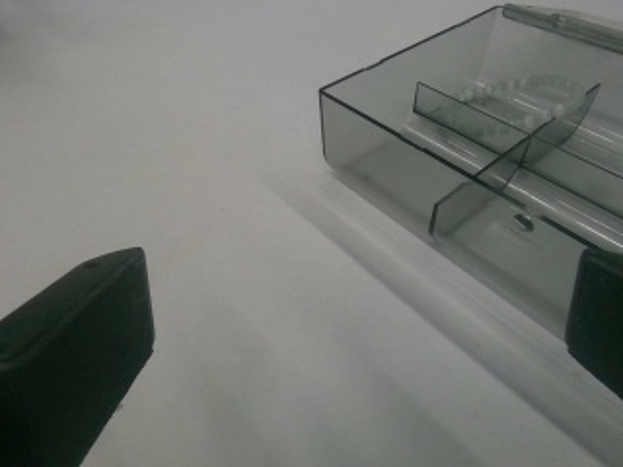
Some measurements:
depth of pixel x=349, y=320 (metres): 0.148
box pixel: x=522, y=166
